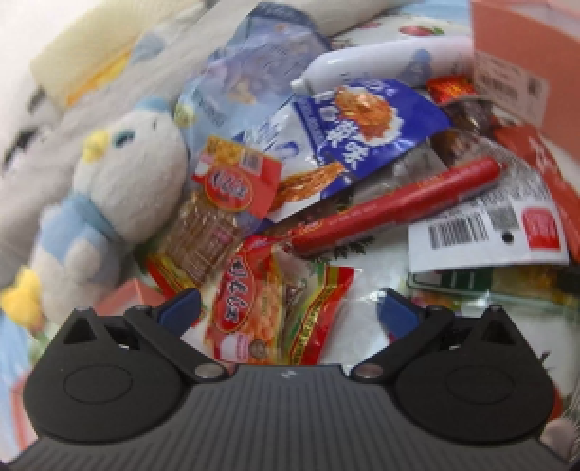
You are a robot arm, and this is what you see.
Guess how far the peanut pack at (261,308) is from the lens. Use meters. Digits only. 0.154
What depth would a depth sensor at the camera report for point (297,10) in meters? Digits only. 0.252
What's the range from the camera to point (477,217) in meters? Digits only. 0.128
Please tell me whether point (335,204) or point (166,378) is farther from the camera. point (335,204)
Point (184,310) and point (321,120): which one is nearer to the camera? point (184,310)
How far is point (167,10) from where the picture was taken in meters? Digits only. 0.595
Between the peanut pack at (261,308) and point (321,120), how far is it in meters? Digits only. 0.149
